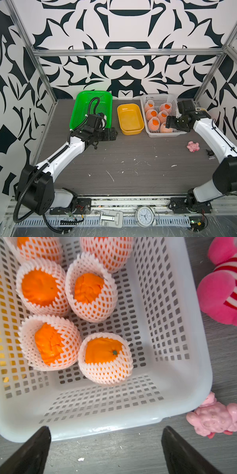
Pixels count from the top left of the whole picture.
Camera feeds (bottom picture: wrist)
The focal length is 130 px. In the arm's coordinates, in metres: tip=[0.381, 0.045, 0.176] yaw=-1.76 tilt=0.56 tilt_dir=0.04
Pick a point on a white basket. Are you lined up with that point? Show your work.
White basket: pixel (89, 421)
Going straight down, the gripper lands at: (117, 402)
Gap right in the image ≈ -0.033 m
Gap up in the image ≈ -0.018 m
Image right, in the arm's axes = (cos(yaw), sin(yaw)) = (cos(-1.76), sin(-1.76)) = (-0.188, -0.982)
Image up, in the arm's axes = (-sin(yaw), cos(yaw)) = (0.982, -0.188)
Move = gap right * image right + gap up * image up = -0.033 * (-0.188, -0.982) + (-0.018) * (0.982, -0.188) = (-0.011, 0.036) m
Target = tip + move = (0.381, 0.045) + (-0.011, 0.036) = (0.370, 0.081) m
Length of the move = sqrt((-0.011)^2 + 0.036^2) = 0.038 m
Lined up (within 0.02 m)? 0.038 >= 0.02, so no
